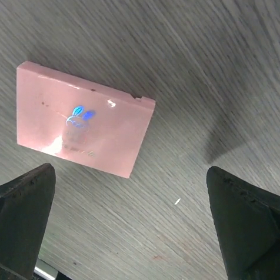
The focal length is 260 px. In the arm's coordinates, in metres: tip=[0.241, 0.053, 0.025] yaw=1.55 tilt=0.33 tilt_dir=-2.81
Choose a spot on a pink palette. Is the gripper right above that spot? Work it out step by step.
Pink palette: at (81, 127)
Going straight down, the gripper lands at: (130, 165)
Error right in the picture ≈ -0.029 m
Error up in the picture ≈ 0.024 m
Picture right, in the arm's axes = (cos(yaw), sin(yaw)) = (cos(1.55), sin(1.55)) = (0.021, 1.000)
Picture up, in the arm's axes = (-sin(yaw), cos(yaw)) = (-1.000, 0.021)
Move = error right * picture right + error up * picture up = -0.029 * (0.021, 1.000) + 0.024 * (-1.000, 0.021) = (-0.025, -0.028) m
New position = tip + move = (0.241, 0.053) + (-0.025, -0.028) = (0.216, 0.025) m
Distance to move = sqrt((-0.025)^2 + (-0.028)^2) = 0.038 m
Lined up (within 0.02 m)? 0.038 >= 0.02, so no
